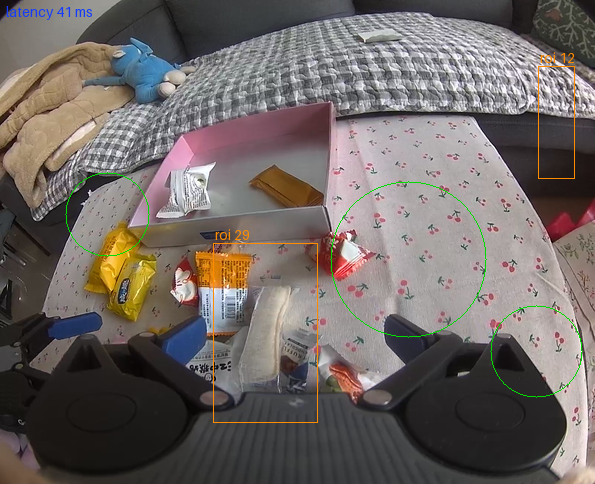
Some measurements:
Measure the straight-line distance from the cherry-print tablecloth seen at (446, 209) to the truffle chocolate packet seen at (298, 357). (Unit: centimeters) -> 21
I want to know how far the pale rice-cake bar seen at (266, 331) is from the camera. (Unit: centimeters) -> 21
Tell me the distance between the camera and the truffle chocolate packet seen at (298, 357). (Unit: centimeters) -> 20
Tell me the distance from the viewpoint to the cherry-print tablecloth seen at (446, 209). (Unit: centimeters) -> 26
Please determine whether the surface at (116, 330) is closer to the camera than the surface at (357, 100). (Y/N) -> Y
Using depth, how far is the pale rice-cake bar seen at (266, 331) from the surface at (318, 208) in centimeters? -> 11
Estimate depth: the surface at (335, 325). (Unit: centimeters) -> 23
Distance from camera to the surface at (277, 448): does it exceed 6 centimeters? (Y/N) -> N
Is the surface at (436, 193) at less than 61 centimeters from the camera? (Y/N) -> Y
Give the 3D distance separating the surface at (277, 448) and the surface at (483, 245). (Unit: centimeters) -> 26
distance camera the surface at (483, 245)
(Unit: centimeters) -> 22
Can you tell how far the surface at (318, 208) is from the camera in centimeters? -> 24
